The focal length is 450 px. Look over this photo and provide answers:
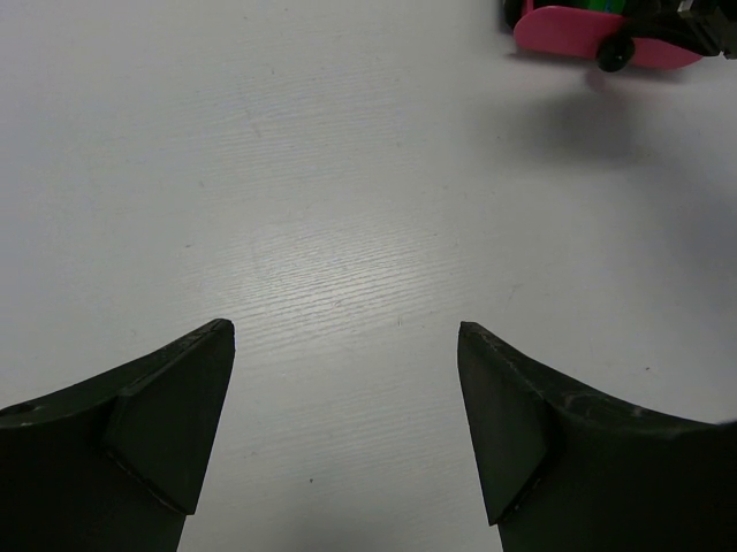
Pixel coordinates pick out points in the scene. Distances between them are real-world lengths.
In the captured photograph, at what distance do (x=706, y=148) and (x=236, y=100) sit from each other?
0.430 meters

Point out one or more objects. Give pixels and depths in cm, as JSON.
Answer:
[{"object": "table", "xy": [347, 150], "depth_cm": 37.9}]

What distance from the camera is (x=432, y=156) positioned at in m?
0.386

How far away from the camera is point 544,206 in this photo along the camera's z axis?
15.19 inches

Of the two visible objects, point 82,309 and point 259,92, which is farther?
point 259,92

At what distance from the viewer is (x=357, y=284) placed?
1.158 ft

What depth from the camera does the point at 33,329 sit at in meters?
0.321

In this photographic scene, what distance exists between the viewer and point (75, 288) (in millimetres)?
330

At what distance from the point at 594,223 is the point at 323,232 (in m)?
0.234

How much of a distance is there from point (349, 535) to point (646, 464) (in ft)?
1.007

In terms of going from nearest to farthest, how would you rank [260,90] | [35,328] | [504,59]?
[35,328] < [260,90] < [504,59]

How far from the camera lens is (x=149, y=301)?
33.4cm

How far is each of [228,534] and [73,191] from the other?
0.915 ft

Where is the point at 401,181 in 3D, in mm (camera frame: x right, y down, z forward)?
(35, -83, 377)

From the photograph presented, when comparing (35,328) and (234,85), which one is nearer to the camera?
(35,328)

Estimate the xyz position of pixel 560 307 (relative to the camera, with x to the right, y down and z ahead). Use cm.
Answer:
(16.3, 2.2, 36.6)

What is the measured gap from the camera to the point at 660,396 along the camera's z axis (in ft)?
1.171

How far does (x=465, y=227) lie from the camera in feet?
1.227
